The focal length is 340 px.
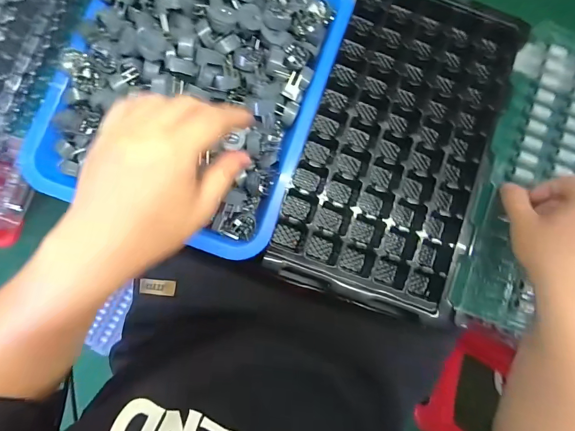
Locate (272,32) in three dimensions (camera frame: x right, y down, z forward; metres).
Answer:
(-0.016, -0.192, 0.343)

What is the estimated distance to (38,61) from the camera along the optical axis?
32.7 centimetres

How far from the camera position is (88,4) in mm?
344

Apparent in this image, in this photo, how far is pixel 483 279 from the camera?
1.282ft

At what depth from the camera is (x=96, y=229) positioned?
0.709 feet

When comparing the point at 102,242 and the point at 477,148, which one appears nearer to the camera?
the point at 102,242

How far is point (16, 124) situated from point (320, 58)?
32.0cm

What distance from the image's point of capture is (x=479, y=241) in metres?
0.392

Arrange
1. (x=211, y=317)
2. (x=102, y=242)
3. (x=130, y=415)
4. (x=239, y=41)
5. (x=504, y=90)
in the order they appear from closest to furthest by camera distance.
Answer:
1. (x=102, y=242)
2. (x=130, y=415)
3. (x=239, y=41)
4. (x=504, y=90)
5. (x=211, y=317)

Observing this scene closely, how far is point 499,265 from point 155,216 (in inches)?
14.55

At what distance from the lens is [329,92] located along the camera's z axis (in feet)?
1.275

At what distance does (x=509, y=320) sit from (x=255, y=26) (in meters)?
0.416

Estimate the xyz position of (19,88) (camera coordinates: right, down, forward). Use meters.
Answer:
(-0.260, -0.123, 0.318)

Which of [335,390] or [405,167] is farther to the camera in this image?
[335,390]

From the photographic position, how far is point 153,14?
1.051 feet

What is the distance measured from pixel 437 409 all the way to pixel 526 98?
2.976 feet

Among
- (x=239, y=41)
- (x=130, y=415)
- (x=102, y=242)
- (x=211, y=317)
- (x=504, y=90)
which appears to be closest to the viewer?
(x=102, y=242)

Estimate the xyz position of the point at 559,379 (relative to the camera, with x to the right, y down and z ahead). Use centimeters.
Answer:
(24.5, 14.6, 33.1)

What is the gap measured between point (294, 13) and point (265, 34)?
0.143ft

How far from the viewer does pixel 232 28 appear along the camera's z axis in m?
0.329

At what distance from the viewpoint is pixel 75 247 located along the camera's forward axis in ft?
0.731

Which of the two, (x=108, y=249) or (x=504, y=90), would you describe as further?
(x=504, y=90)

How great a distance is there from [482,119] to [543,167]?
0.091m
